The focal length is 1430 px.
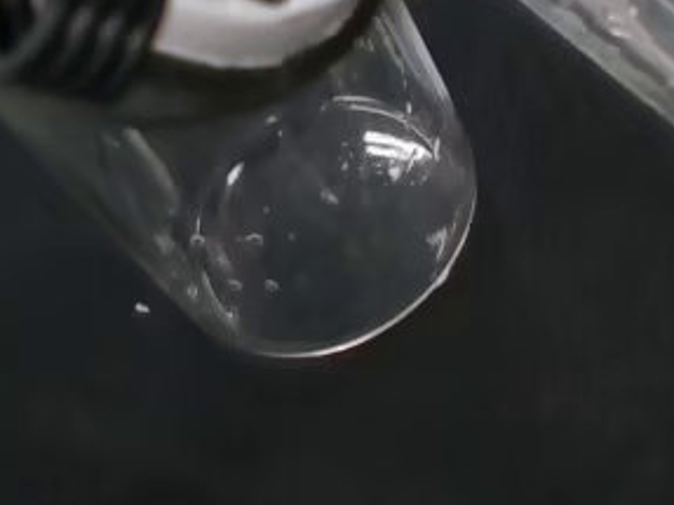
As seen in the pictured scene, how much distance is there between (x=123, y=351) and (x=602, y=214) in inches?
3.78

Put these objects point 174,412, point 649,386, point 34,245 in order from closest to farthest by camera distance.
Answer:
point 649,386 → point 174,412 → point 34,245

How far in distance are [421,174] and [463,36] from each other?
0.034 metres

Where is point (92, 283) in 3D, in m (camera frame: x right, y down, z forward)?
(-0.050, 0.006, 0.293)

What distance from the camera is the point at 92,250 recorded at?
0.974 feet

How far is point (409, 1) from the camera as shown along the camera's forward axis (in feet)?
0.987

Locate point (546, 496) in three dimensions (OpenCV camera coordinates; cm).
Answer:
(3.4, 4.0, 23.8)

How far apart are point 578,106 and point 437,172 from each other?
0.030m

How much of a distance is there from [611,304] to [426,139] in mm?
52

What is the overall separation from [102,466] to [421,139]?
8.7 cm

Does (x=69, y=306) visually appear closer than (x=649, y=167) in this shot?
No

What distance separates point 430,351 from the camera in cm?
25.8

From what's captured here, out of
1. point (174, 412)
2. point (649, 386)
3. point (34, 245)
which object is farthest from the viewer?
point (34, 245)

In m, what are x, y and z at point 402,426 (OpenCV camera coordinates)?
(0.012, 0.030, 0.253)

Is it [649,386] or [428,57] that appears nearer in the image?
[649,386]

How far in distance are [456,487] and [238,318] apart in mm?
57

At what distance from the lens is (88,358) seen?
28.4 centimetres

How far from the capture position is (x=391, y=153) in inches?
11.06

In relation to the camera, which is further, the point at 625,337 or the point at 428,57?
the point at 428,57

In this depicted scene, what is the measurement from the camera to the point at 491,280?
261 mm

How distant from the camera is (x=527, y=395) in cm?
24.8

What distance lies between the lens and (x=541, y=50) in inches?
11.13

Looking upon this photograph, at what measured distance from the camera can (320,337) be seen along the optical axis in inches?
10.52
